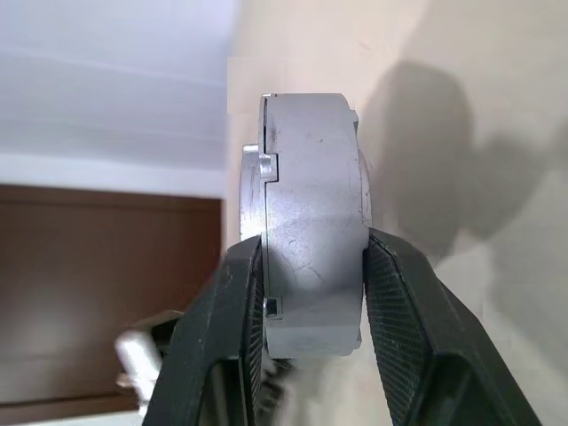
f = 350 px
> Tell me the distance between pixel (282, 166) and pixel (531, 274). Use centimetres. A rough figure will do. Reply in plain English.
About 8cm, straight-line.
> Which of pixel (510, 232) and pixel (259, 299) is at the front, depth-wise? Reply in plain English.
Should be pixel (259, 299).
> is the camera less than 4.2cm away from pixel (503, 253)
No.
